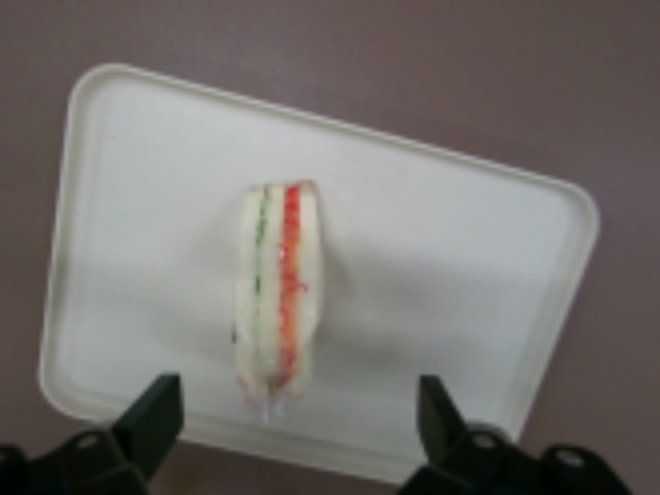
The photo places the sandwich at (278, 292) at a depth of 0.232 m.
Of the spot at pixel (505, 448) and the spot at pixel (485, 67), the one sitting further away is the spot at pixel (485, 67).
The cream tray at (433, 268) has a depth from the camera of 0.304 m.
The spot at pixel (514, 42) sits 0.275 m from the camera.
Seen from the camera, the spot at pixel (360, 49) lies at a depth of 0.275 m.
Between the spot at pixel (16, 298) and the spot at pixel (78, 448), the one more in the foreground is the spot at pixel (78, 448).
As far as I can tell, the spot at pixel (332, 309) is 0.309 m from the camera.
